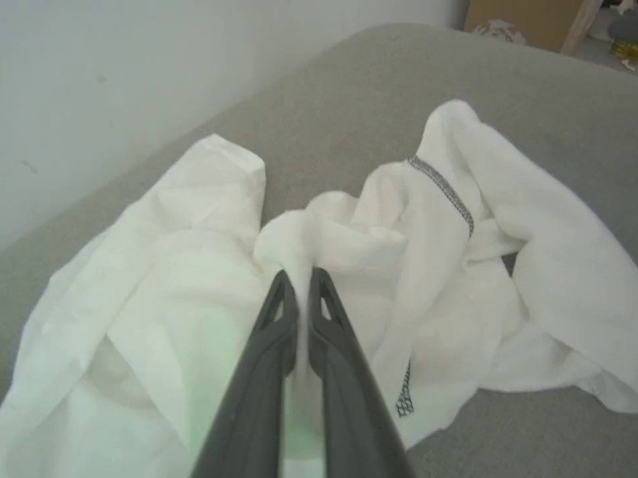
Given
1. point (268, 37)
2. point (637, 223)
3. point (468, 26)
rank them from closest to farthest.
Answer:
point (637, 223), point (268, 37), point (468, 26)

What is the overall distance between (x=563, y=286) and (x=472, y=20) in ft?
3.28

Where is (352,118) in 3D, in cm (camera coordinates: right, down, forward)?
(3.0, -11.0, 29.7)

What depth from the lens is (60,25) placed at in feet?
1.04

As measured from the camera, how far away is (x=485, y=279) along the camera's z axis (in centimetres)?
18.3

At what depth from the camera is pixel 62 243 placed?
0.798 ft

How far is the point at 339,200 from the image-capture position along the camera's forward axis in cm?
20.5

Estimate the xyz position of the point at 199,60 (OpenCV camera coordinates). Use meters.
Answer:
(-0.168, -0.249, 0.446)

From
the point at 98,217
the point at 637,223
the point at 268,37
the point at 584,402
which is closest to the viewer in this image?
the point at 584,402

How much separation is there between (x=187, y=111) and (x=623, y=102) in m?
0.52

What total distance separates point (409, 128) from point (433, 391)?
8.28 inches

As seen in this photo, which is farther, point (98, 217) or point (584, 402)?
point (98, 217)

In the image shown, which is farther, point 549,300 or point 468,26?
point 468,26

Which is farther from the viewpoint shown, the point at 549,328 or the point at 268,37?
the point at 268,37

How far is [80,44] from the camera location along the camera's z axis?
1.116ft

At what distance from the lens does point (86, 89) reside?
0.37 m

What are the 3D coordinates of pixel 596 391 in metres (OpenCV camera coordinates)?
(0.137, 0.075, 0.160)

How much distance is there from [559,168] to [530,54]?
19.5 cm

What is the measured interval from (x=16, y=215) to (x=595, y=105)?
0.64m

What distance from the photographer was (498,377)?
161 mm

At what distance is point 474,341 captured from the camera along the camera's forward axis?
6.30 inches

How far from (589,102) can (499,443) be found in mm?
311

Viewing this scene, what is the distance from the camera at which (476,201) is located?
0.20 metres
